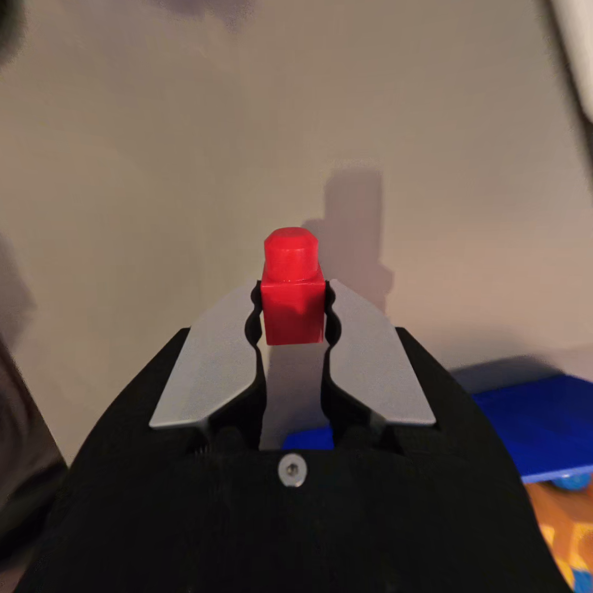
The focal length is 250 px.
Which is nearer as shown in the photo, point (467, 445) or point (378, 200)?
point (467, 445)

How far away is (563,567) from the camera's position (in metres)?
0.159

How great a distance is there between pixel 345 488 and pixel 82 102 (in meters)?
0.351

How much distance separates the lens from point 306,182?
222 mm

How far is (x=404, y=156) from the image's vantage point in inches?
8.32

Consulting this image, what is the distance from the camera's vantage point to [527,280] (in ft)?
0.706

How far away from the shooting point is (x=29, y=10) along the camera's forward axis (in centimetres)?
22.2

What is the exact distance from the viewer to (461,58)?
0.645 ft

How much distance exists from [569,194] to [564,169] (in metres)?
0.021

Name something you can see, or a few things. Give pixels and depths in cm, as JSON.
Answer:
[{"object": "small red one-stud block", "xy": [290, 294], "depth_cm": 12.1}]

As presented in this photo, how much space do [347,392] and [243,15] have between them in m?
0.299

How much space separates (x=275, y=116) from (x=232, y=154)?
1.93 inches

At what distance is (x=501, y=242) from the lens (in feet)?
0.700

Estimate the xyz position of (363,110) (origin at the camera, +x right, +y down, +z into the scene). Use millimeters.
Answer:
(56, -156, 209)

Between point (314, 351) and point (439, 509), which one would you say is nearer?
point (439, 509)

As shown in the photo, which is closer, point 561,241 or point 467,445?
point 467,445

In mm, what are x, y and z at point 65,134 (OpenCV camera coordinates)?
(-219, -154, 237)

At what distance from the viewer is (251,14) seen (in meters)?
0.206
